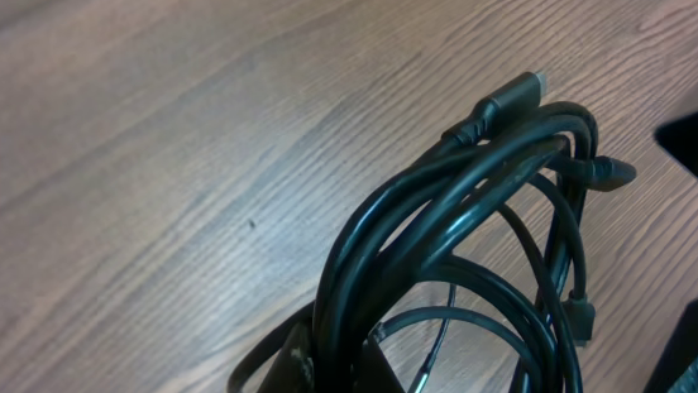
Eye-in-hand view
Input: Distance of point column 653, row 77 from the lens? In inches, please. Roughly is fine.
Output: It's roughly 19 in from the lens.
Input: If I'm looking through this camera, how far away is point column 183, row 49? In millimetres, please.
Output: 411 mm, roughly.
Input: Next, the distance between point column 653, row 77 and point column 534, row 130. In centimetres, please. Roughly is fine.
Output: 50 cm
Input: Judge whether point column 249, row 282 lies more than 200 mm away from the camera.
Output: Yes
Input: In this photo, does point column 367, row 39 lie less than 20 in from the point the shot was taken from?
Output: Yes
